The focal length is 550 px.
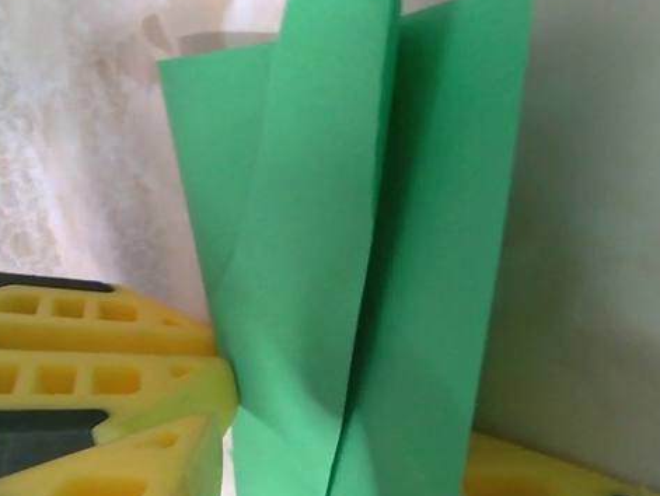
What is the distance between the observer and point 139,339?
0.127 metres

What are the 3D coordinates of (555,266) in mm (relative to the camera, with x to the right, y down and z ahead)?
(27, 2, 67)

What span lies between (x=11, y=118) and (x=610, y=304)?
0.853 feet

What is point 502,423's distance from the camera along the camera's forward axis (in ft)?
0.262

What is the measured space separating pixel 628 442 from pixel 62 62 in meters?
0.184

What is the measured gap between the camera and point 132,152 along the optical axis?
15.1 centimetres

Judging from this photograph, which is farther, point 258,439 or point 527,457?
point 258,439

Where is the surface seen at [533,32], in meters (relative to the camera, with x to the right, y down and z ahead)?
(0.023, -0.024, 0.061)

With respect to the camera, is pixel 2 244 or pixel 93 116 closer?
pixel 93 116

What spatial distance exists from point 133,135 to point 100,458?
0.099 meters

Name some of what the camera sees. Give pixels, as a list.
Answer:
- upright folded paper [344,238]

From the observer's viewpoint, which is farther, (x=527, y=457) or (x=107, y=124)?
(x=107, y=124)

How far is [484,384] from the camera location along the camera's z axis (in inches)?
3.17

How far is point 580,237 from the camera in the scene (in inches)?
2.52

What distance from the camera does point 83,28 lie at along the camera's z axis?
154mm

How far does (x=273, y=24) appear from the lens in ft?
0.303

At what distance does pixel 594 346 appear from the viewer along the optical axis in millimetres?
67

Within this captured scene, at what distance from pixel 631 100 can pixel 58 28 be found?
172mm
